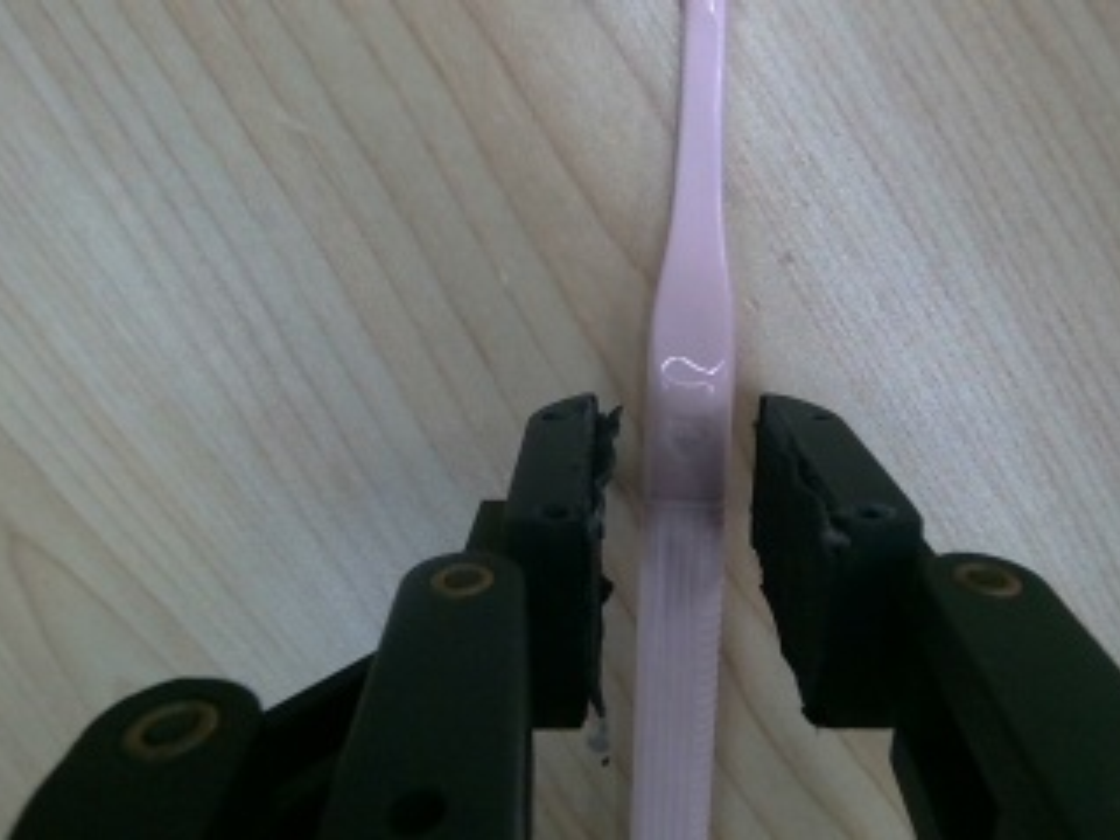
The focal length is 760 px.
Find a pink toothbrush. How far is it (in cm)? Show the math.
Position in the image: (684, 526)
Edges: (645, 418), (729, 422)
Size in pixels = sqrt((729 - 645)^2 + (422 - 418)^2) = 84 px
Actual size ≈ 1.2 cm
Depth = focal length * actual size / size in pixels = 760 * 1.2 / 84 = 10.9 cm
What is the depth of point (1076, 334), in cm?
11.0
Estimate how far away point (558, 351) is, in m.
0.12
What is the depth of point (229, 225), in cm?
11.6
